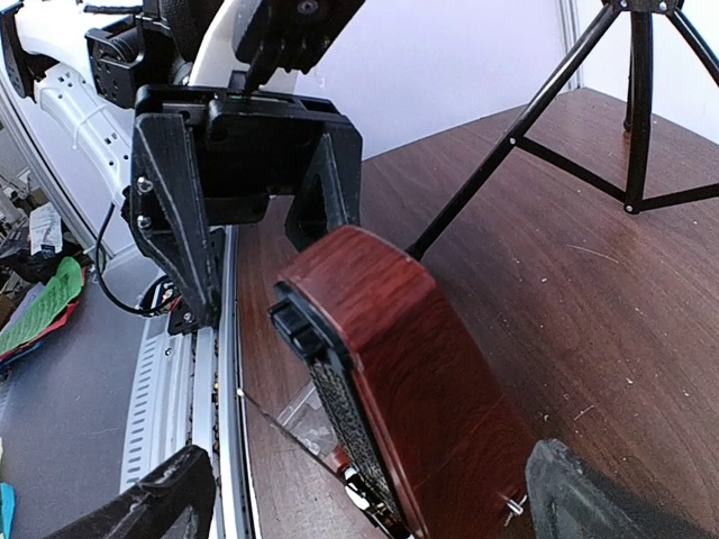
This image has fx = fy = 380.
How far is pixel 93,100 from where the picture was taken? About 32.1 cm
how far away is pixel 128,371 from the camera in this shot About 37.9 cm
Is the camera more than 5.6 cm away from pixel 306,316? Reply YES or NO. YES
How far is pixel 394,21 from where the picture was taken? About 53.9 cm
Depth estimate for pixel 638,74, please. About 22.8 cm
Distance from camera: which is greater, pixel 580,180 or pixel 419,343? Pixel 580,180
